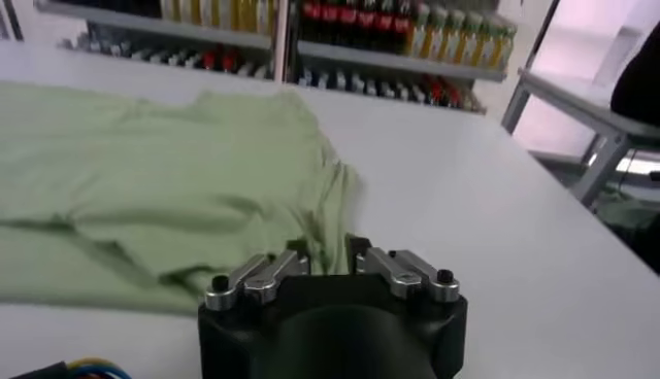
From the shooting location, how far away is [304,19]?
4.317ft

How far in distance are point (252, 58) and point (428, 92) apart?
0.819m

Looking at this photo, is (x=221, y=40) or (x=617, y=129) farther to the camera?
(x=221, y=40)

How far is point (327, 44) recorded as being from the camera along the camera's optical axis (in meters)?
1.339

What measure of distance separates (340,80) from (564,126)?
1756 millimetres

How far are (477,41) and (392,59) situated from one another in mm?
351

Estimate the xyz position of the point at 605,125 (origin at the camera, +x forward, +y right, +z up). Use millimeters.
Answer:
(881, 717, 174)

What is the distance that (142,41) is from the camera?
1.507 meters

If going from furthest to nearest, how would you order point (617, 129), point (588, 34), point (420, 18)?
point (588, 34) > point (420, 18) > point (617, 129)

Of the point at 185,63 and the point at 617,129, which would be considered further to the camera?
the point at 185,63

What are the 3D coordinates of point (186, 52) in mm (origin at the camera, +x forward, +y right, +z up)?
(1499, -659, 621)

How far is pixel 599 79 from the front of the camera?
1.219 meters

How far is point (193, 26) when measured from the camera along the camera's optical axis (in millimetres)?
1295

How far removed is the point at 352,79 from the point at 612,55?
95.4cm

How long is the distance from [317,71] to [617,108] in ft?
3.719

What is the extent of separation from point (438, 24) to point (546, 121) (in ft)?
4.547

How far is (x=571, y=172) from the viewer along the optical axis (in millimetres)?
2421

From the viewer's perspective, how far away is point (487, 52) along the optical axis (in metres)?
1.367

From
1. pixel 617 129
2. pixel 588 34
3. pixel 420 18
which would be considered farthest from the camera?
pixel 588 34

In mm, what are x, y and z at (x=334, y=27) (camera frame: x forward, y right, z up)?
(1344, 4, 654)

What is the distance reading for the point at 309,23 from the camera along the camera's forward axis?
1.330 meters

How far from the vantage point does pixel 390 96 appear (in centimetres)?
145.4
